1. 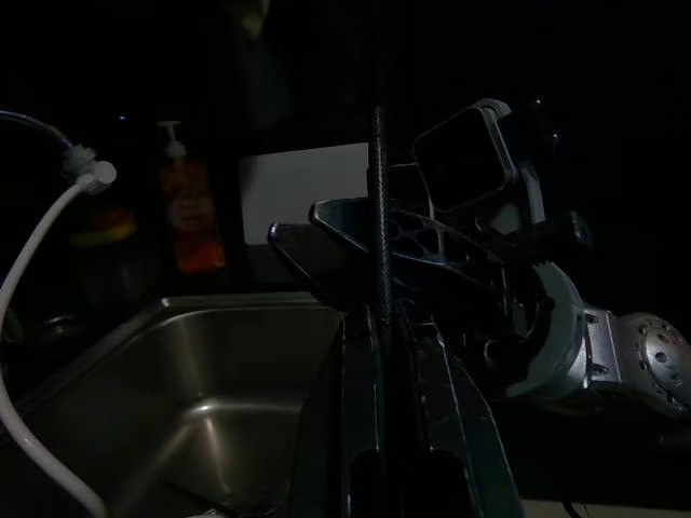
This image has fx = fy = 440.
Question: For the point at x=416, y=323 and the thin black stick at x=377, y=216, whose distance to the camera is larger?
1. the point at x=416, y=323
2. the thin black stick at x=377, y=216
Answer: 2

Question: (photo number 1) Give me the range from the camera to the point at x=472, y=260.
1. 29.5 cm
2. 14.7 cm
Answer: 2

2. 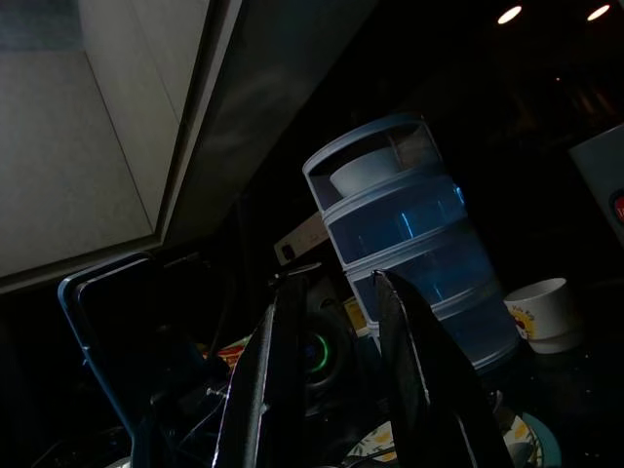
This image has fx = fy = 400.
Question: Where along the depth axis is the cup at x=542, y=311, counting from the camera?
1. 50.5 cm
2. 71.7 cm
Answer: 1

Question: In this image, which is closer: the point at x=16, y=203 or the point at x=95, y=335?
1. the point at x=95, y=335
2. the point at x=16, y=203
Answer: 1

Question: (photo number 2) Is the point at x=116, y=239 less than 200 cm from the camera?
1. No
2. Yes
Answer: 2

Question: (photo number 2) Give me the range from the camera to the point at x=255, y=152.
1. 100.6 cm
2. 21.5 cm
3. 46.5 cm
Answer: 1

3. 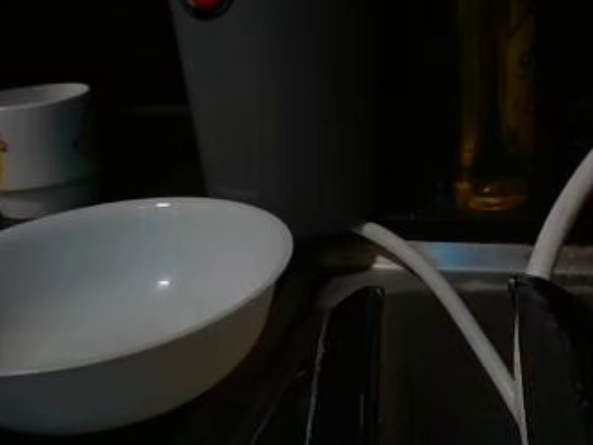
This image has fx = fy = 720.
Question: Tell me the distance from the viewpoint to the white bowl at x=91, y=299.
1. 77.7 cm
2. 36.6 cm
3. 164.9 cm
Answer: 2

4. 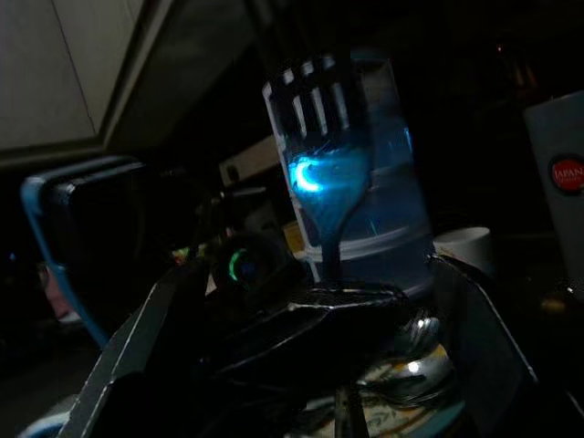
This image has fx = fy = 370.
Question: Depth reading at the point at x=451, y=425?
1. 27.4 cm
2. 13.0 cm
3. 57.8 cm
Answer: 1

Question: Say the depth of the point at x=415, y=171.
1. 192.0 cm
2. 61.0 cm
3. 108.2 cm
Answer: 2

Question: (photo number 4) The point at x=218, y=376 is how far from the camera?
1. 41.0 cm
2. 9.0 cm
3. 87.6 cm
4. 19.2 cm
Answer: 2

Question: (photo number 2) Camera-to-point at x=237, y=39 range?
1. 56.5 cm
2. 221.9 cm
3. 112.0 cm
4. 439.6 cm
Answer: 1

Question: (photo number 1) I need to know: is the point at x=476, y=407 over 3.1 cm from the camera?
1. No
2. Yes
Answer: 2

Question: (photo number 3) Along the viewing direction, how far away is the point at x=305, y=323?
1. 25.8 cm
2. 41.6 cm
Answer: 2

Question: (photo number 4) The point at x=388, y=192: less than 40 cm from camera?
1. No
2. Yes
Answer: 1

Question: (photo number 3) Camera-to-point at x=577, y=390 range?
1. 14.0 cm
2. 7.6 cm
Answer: 2

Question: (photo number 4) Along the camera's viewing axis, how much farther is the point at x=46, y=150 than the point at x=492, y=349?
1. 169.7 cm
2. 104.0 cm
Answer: 2

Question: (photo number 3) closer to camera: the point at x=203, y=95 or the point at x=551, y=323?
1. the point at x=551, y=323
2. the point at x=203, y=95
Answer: 1

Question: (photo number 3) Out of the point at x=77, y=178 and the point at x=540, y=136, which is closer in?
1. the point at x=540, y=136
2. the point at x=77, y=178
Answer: 1

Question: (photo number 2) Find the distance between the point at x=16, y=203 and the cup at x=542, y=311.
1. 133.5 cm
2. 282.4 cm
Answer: 1

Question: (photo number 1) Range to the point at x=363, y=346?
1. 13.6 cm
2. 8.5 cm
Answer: 2

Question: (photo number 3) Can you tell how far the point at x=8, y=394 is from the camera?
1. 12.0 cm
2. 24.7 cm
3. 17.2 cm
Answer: 2

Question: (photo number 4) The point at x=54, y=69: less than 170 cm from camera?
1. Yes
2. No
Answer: 1

